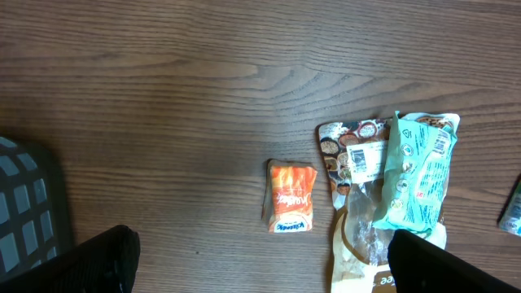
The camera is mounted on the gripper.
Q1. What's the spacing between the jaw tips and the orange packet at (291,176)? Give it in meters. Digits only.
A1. 0.182

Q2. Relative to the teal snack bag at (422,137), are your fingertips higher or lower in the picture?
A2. lower

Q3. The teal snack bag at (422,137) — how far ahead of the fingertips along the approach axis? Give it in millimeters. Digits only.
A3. 170

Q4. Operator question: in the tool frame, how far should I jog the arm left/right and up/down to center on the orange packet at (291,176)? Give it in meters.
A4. right: 0.032, then down: 0.075

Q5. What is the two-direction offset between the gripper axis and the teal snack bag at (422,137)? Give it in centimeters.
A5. right: 16.1, then down: 3.5

